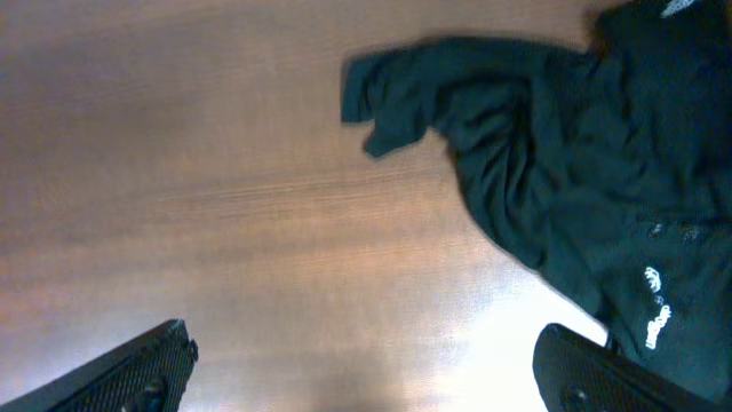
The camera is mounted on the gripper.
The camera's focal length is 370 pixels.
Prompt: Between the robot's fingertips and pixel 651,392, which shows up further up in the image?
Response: The robot's fingertips are further up in the image.

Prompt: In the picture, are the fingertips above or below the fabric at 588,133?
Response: The fingertips appear below the fabric at 588,133 in the picture.

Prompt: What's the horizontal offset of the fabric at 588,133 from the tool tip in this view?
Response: 0.255 metres to the right to line up with the fabric at 588,133.

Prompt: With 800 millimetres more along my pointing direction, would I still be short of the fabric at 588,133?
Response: no

